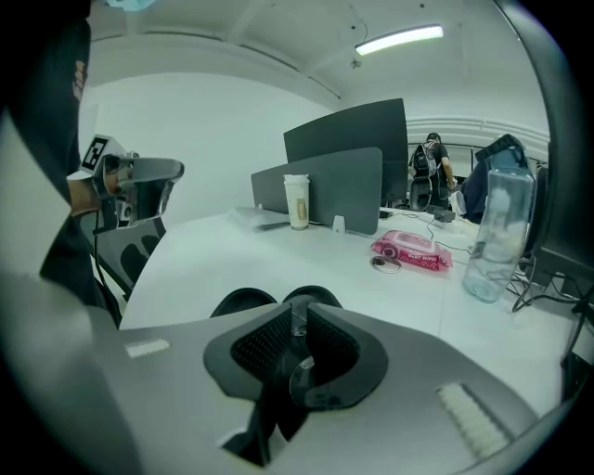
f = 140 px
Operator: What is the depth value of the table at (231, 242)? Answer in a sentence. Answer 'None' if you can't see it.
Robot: The table at (231, 242) has a depth from the camera of 43 centimetres.
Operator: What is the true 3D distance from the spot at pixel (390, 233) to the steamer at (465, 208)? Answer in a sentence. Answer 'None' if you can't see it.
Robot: None
